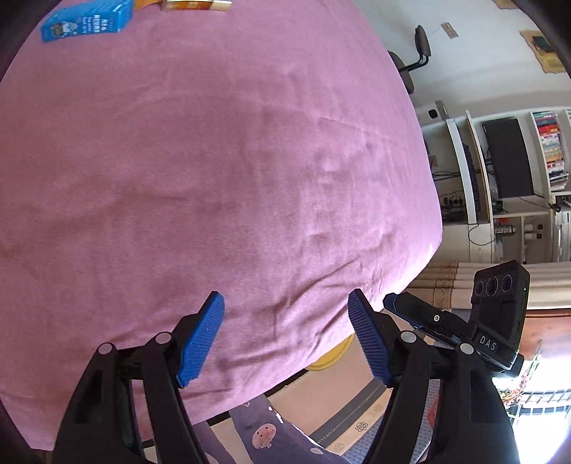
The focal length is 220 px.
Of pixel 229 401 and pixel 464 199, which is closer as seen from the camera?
pixel 229 401

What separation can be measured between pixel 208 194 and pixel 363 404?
2.637 ft

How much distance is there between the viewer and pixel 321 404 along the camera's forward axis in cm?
64.8

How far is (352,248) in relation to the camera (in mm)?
339

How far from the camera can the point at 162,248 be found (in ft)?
0.624

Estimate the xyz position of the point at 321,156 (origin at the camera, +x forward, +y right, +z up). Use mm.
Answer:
(313, 50, 127)

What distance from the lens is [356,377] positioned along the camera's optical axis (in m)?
0.744

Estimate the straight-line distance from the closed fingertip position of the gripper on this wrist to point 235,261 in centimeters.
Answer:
11.8

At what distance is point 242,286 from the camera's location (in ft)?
0.773

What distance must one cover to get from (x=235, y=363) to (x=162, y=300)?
0.110 metres

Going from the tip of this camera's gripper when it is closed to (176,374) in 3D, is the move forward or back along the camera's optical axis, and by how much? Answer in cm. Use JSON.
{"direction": "back", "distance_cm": 7.0}

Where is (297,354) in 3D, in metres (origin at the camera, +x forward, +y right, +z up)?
(0.272, 0.013, -0.155)

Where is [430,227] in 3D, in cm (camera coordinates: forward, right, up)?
(54.7, 41.9, 3.8)

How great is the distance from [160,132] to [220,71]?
0.126m

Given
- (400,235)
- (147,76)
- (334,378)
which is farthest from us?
(334,378)

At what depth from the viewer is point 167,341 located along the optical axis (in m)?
0.072

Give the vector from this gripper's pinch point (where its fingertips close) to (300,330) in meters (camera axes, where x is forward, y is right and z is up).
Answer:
(0.144, 0.017, -0.085)

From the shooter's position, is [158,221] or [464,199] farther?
[464,199]

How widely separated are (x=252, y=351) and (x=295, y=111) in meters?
0.333

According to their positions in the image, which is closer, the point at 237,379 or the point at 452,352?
the point at 452,352

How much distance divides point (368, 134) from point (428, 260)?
411 mm

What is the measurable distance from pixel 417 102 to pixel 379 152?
61.23 inches

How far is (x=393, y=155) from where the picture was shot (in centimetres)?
44.9

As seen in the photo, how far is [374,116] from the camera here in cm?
41.7

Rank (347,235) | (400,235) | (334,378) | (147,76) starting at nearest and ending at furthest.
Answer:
(147,76)
(347,235)
(400,235)
(334,378)

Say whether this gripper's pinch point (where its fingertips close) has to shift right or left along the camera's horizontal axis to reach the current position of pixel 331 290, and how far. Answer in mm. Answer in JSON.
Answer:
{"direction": "right", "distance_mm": 64}

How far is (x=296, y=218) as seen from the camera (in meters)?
0.282
